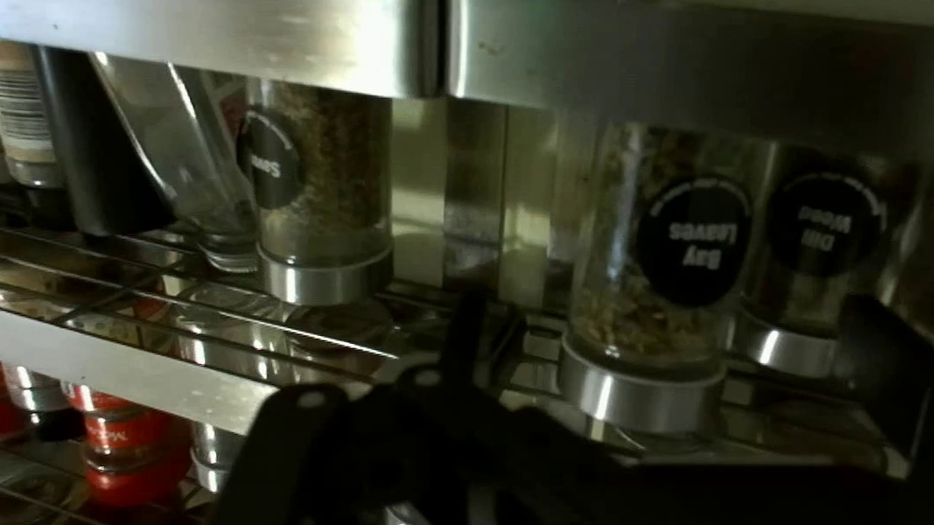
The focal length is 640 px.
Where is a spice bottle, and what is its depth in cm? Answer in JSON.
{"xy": [667, 268], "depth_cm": 14.9}
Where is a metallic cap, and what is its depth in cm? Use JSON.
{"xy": [645, 387], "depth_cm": 15.3}
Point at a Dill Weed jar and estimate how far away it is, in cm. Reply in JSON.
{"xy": [816, 233], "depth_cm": 17.2}
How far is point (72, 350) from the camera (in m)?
0.23
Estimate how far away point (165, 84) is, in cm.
20.4
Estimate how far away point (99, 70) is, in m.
0.21
